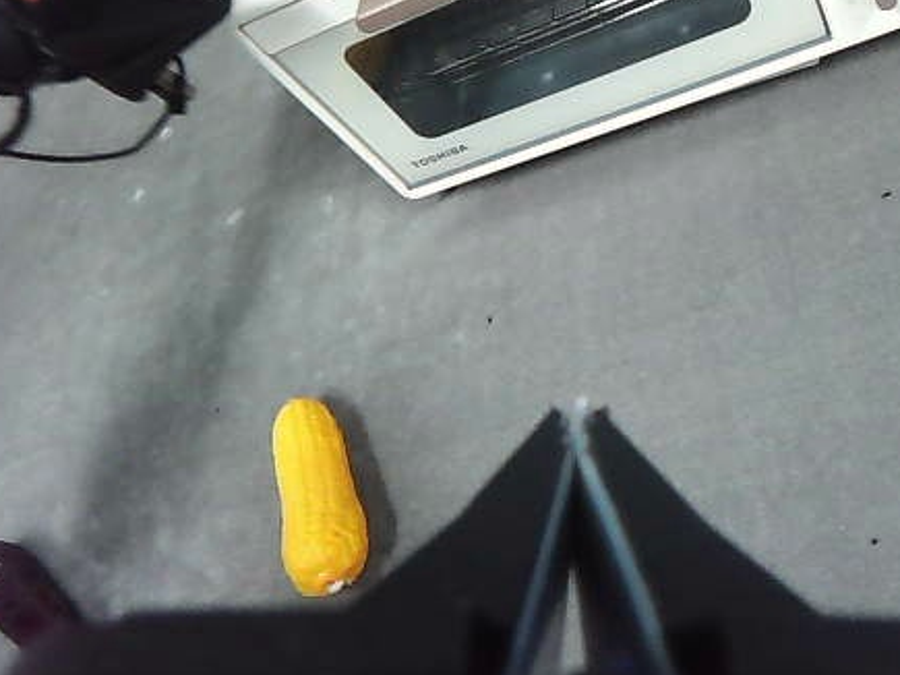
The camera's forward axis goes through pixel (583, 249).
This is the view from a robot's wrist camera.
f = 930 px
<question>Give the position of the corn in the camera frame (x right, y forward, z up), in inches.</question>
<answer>-5.5, 19.8, -6.0</answer>
